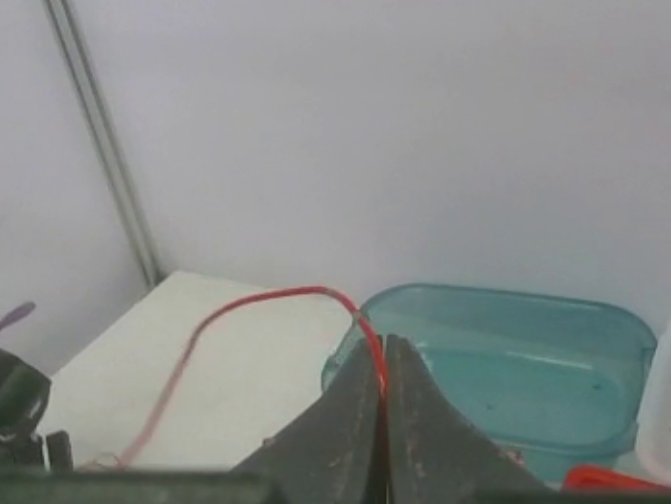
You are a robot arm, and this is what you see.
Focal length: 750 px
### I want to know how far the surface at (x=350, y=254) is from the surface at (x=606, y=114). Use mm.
425

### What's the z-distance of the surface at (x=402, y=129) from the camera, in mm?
916

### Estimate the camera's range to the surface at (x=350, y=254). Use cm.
107.5

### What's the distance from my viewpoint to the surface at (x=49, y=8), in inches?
42.6

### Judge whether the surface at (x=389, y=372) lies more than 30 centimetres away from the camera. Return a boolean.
False

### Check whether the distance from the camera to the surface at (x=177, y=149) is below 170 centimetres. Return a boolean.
True

